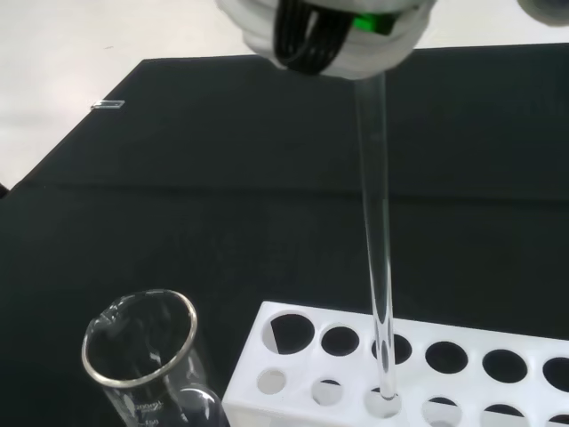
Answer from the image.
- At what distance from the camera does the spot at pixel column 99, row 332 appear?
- The depth is 33.6cm.
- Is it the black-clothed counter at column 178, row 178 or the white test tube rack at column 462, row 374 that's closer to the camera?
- Closer: the white test tube rack
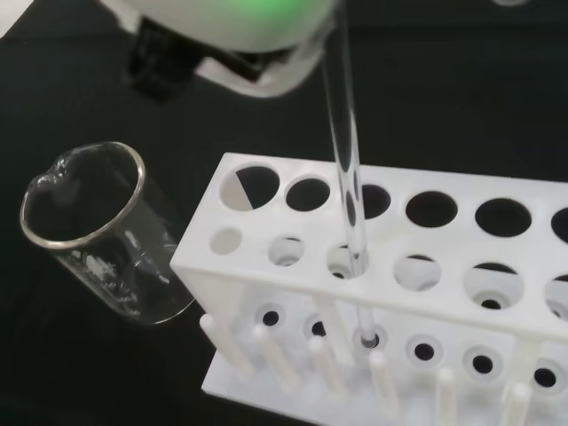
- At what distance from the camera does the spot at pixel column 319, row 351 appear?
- The depth is 23.0cm.
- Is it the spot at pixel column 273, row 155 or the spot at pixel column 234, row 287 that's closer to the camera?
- Closer: the spot at pixel column 234, row 287
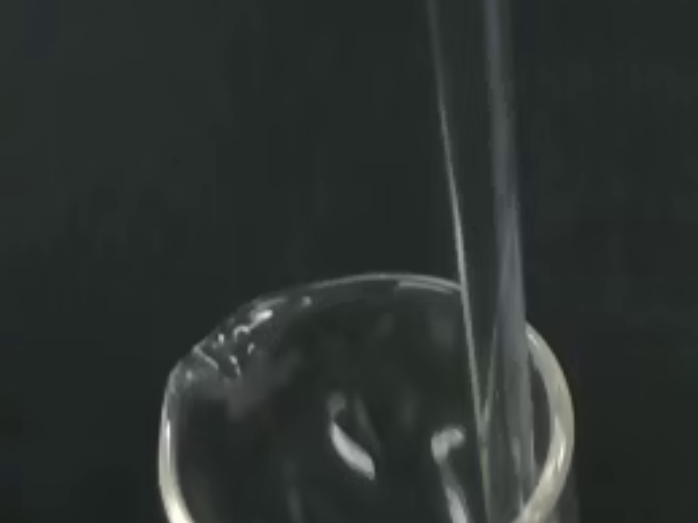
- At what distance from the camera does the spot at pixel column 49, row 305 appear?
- The depth is 43.9cm.
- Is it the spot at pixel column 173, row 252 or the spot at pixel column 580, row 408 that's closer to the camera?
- Closer: the spot at pixel column 580, row 408
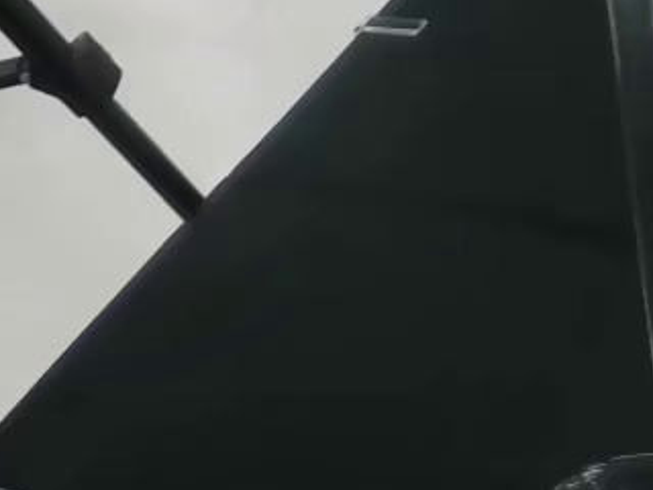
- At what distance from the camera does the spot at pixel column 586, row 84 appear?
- The depth is 73.4cm.
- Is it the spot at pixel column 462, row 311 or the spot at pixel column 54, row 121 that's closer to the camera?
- Closer: the spot at pixel column 462, row 311
